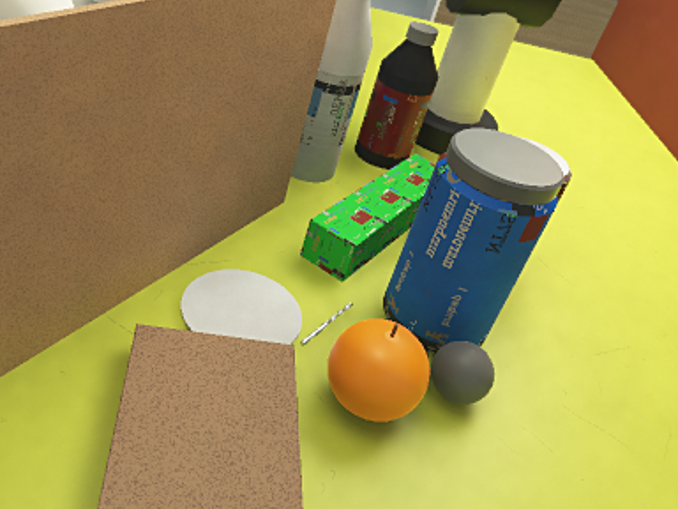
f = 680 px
The direct distance between the surface at <288, 119> and the coaster at <241, 306> works out to 16.2 cm.
From the box at <205, 442> to the jar at <472, 237> it is 21.3 cm.
The box at <205, 442> appears at a camera distance of 38.0 cm.
Along the optical axis, the surface at <371, 135> lies beyond the surface at <309, 384> by 25.4 cm.
The distance from the camera to the coaster at <241, 306> is 50.0 cm.
The surface at <309, 384> and the surface at <380, 241> are 16.9 cm apart.
The camera sees the jar at <472, 237> at a depth of 45.6 cm.
